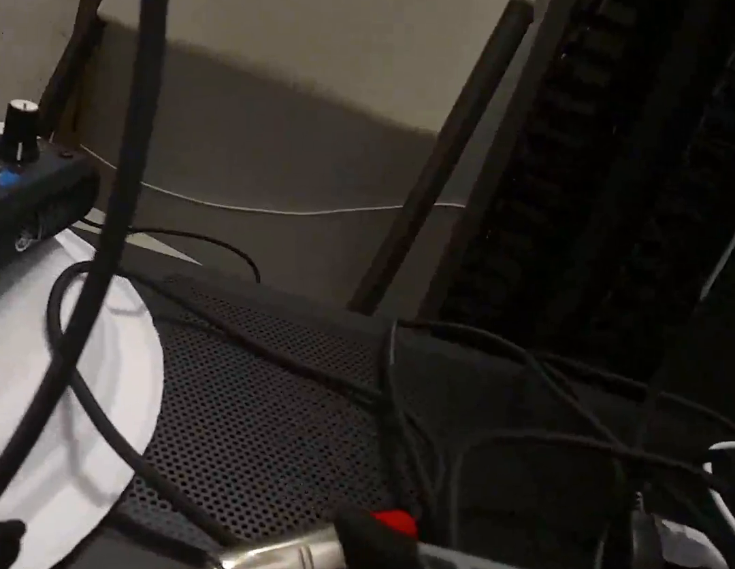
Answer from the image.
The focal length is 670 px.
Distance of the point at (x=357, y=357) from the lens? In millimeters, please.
about 262 mm
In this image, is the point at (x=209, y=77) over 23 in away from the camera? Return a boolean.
true
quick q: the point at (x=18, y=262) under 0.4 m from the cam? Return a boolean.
true
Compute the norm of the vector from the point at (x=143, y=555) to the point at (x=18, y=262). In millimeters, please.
about 114 mm
